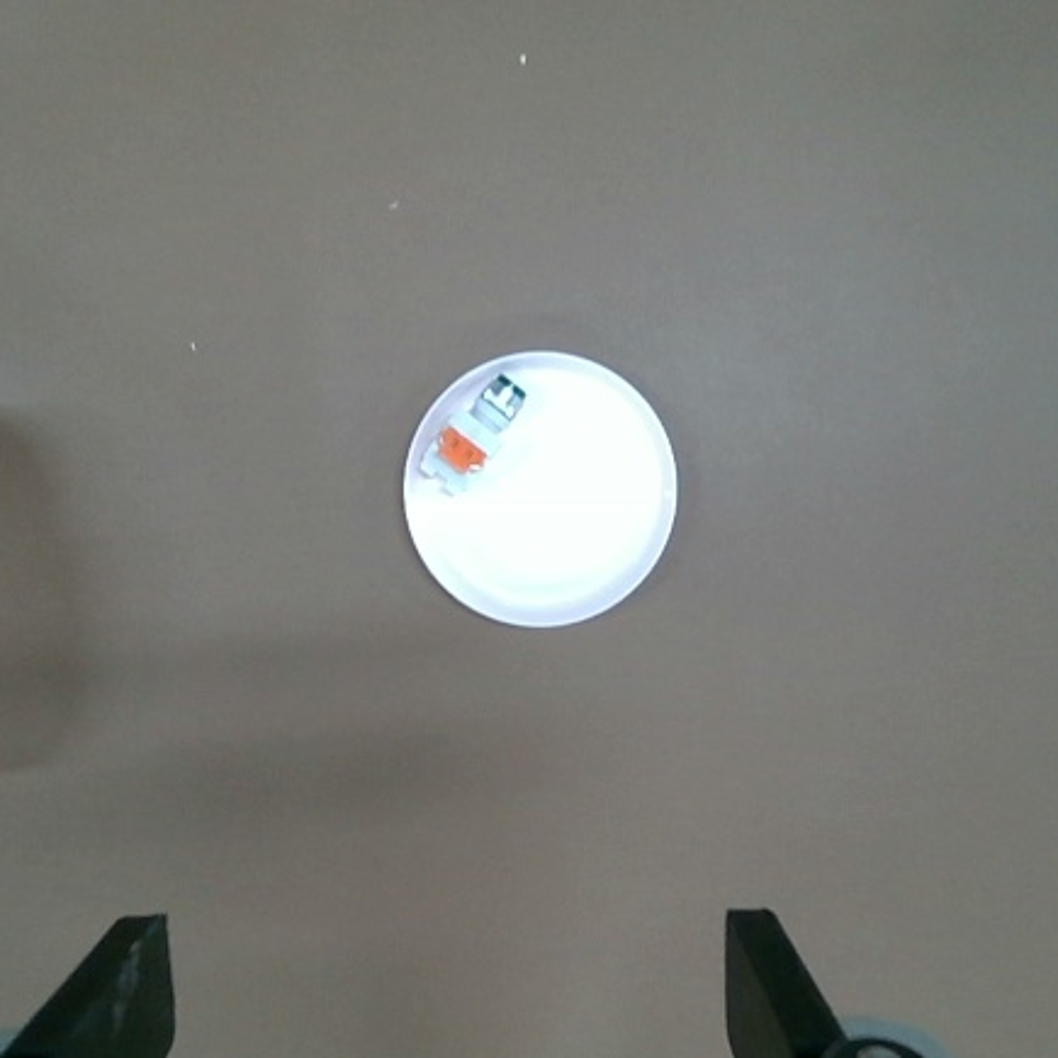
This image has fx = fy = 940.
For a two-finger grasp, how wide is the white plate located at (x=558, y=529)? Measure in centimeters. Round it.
~18 centimeters
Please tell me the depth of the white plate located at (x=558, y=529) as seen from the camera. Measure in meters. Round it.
~0.65 meters
